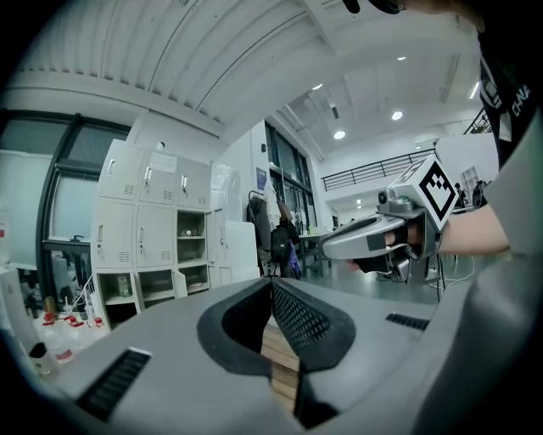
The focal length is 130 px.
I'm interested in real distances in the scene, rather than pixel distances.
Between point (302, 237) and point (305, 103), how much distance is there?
4.85 m

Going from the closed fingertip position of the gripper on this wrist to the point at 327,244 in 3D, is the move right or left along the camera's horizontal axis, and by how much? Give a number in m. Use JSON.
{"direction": "right", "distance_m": 0.063}

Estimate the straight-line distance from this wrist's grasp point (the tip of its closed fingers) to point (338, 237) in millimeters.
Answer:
92

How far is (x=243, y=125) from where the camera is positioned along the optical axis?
1.68 metres

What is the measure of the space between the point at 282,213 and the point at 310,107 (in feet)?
15.89

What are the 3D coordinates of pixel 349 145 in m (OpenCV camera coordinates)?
(4.334, -3.866, 5.959)

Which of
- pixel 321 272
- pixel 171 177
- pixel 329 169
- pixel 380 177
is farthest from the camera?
pixel 329 169

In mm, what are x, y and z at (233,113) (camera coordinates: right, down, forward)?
(-584, -1583, 1643)

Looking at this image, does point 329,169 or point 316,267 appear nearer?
point 316,267

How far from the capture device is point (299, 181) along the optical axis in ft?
15.86

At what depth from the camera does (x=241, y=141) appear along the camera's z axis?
2308 millimetres

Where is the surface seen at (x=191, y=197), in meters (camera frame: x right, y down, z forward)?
(-0.699, -0.157, 1.011)

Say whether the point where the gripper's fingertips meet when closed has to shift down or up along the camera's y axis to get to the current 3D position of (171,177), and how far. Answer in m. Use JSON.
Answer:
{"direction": "up", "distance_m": 0.374}

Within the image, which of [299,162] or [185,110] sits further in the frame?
[299,162]

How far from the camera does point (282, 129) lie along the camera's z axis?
14.340 ft

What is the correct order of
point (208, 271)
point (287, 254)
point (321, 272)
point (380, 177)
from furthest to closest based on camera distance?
point (380, 177) → point (321, 272) → point (287, 254) → point (208, 271)

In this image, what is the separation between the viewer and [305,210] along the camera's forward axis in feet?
16.23

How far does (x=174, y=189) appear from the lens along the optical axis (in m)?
0.90

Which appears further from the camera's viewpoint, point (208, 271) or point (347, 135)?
point (347, 135)

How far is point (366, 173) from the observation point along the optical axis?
5386 mm

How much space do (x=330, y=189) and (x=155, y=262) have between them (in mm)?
7167

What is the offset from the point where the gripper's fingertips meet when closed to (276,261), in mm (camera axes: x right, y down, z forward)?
(61, 631, 1749)

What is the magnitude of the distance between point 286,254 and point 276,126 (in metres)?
4.54

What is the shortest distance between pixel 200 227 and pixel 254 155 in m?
1.93

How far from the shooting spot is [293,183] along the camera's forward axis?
4.41m

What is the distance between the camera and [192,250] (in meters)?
1.29

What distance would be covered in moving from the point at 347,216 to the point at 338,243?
7975 millimetres
